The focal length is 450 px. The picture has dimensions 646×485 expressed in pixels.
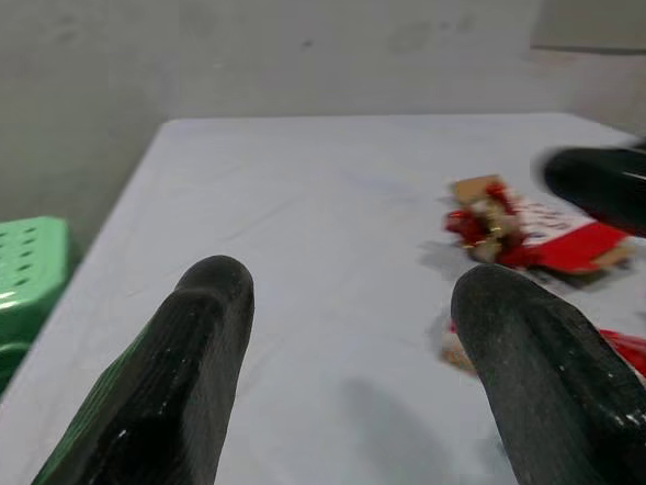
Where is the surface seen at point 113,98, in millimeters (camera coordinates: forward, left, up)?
(844, 400, 276)

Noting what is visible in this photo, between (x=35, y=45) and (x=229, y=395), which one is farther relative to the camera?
(x=35, y=45)

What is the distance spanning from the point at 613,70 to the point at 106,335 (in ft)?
3.451

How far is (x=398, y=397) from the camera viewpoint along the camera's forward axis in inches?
8.58

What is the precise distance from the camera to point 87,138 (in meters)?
0.852

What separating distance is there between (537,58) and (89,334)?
36.63 inches

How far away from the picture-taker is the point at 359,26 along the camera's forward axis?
83.4 cm

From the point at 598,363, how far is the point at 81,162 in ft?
3.157

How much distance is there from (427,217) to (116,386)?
36.8 centimetres

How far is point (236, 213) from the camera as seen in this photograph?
1.345 feet

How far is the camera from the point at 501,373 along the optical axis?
82 mm

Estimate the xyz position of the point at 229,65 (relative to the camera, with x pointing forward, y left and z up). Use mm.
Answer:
(851, 179, 340)

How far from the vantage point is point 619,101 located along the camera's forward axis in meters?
0.938

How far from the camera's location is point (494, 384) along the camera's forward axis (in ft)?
0.282

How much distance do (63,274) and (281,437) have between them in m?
0.556

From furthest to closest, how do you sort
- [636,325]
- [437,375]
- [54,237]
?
[54,237], [636,325], [437,375]

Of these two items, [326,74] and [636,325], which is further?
[326,74]

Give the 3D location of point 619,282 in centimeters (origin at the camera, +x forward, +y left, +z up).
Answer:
(31.5, -21.2, -2.9)

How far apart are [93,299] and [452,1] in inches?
32.39

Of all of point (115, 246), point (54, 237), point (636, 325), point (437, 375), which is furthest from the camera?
point (54, 237)

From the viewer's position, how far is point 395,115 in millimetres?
864

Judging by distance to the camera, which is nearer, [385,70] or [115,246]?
[115,246]

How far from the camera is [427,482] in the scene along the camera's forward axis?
18.0 cm
